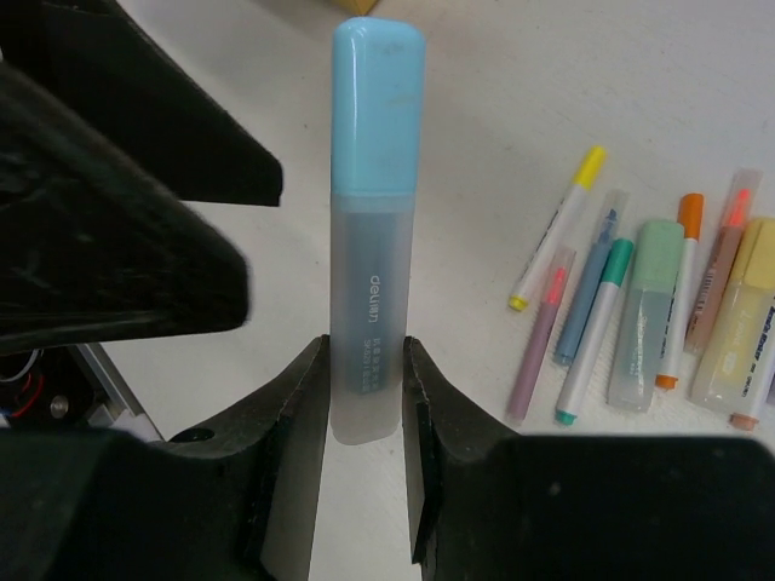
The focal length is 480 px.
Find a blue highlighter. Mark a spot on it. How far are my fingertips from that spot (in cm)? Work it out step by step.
Where the fingertips would meet: at (367, 350), depth ≈ 14.9 cm
Blue highlighter: at (378, 81), depth ≈ 11.3 cm
Forward = object depth − fingertip depth = 11.3 − 14.9 = -3.6 cm
Right of the fingertips ≈ 0.4 cm
Down from the fingertips ≈ -6.8 cm
Straight-line distance = √(forward² + right² + down²) = √((-3.6)² + 0.4² + (-6.8)²) = 7.7 cm
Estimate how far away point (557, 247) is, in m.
0.314
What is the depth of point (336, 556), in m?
0.324
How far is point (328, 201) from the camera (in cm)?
38.0
